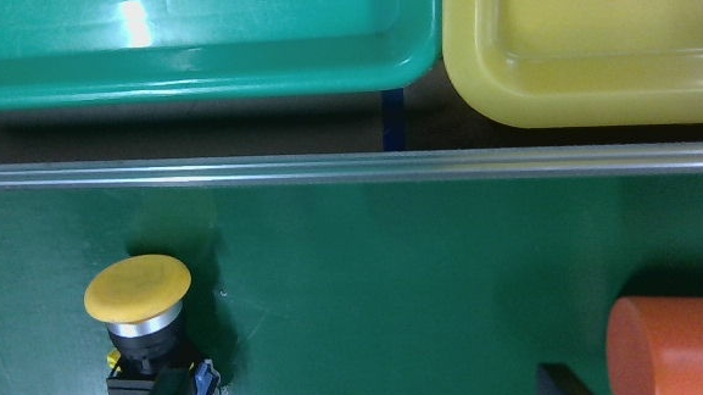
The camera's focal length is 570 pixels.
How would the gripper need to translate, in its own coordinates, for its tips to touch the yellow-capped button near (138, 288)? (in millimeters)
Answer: 79mm to the left / 10mm up / 52mm forward
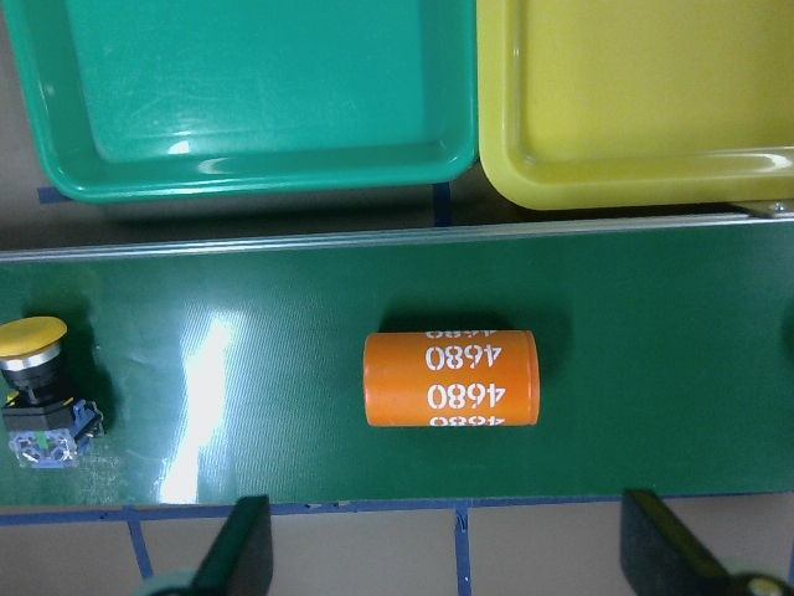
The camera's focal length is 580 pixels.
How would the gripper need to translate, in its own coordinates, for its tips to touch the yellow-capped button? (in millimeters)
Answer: 196mm to the left / 25mm up / 127mm forward
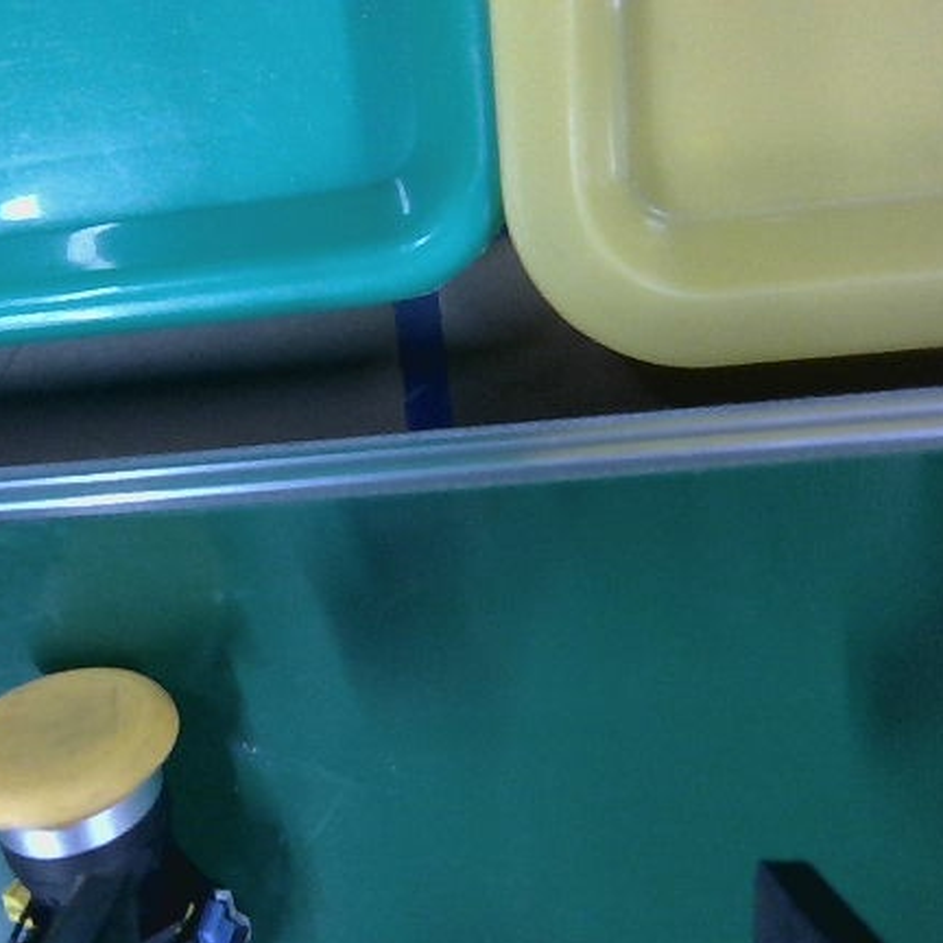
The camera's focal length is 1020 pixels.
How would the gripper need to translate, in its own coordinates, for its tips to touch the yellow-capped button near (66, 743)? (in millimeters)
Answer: 63mm to the left / 18mm up / 16mm forward
